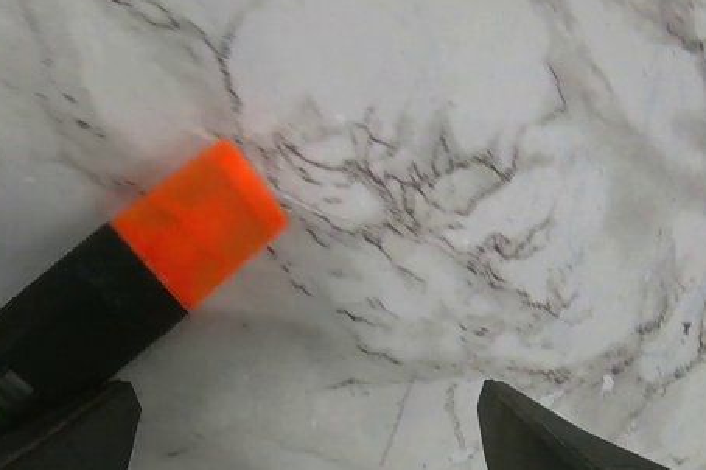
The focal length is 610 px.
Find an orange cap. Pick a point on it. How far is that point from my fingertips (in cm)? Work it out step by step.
Where the fingertips would meet: at (307, 394), depth ~ 14.9 cm
Orange cap: at (213, 212), depth ~ 13.5 cm
Forward = object depth - fingertip depth = 13.5 - 14.9 = -1.4 cm
Right of the fingertips ~ -2.0 cm
Down from the fingertips ~ -4.2 cm
Straight-line distance = sqrt(forward**2 + right**2 + down**2) = sqrt((-1.4)**2 + (-2.0)**2 + (-4.2)**2) = 4.9 cm
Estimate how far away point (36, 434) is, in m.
0.105
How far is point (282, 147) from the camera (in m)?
0.155
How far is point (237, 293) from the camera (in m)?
0.160
